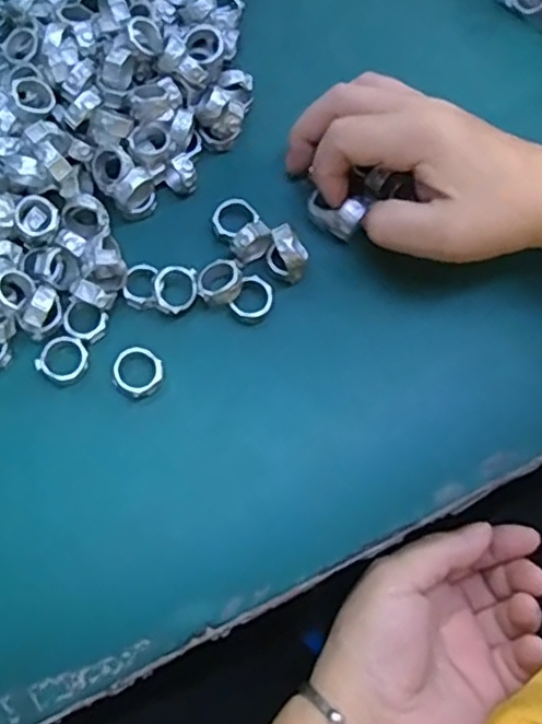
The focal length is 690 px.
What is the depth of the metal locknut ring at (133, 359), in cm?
32.4
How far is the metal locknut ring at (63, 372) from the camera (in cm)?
32.6
